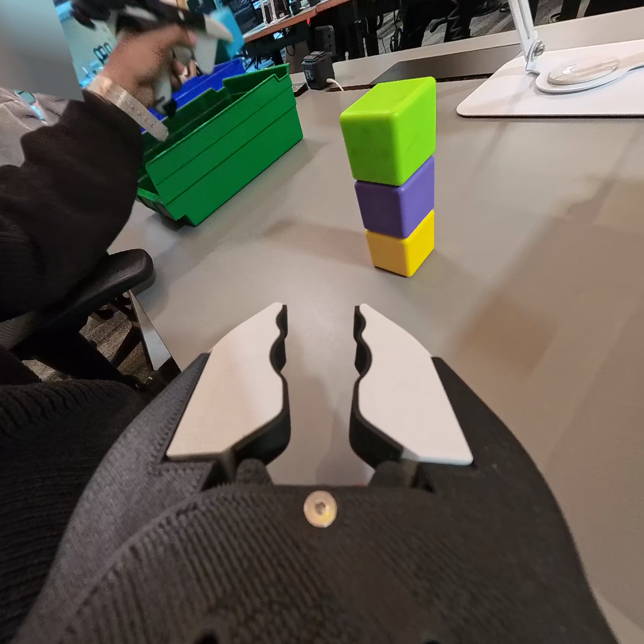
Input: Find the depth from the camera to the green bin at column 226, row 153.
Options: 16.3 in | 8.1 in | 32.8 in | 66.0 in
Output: 16.3 in
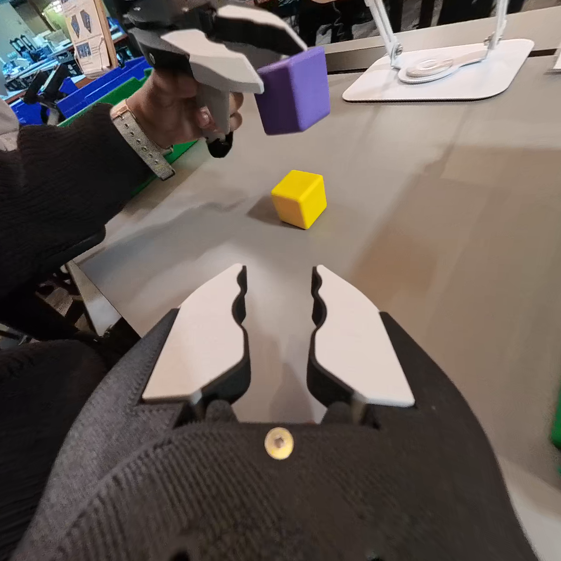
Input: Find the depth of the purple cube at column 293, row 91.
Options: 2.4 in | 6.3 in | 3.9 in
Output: 6.3 in
